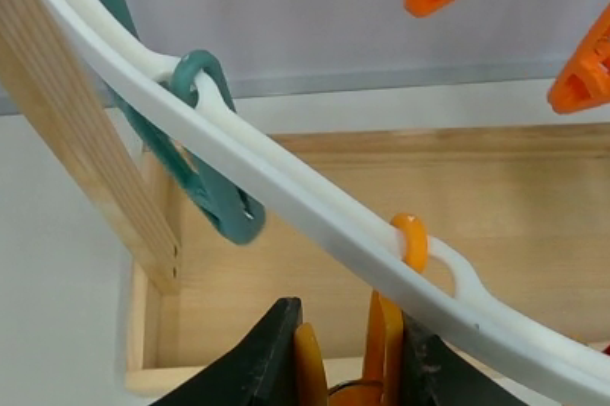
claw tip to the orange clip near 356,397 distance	1.0 in.
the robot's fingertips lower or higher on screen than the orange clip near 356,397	Higher.
